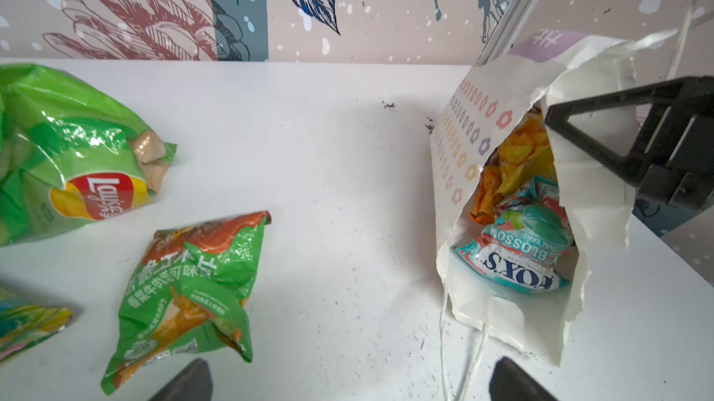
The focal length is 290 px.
Should the jaws be shifted right to match up with the orange-yellow foil packet @ (515, 155)?

Yep

Measure the gap from the fingertips to the crinkly teal foil packet @ (515, 261). (in cm) A rough figure will do.

28 centimetres

How deep is the orange-yellow foil packet @ (515, 155) relative to the fingertips, in the gripper's pointing direction (cm)? A rough figure will do.

30 centimetres

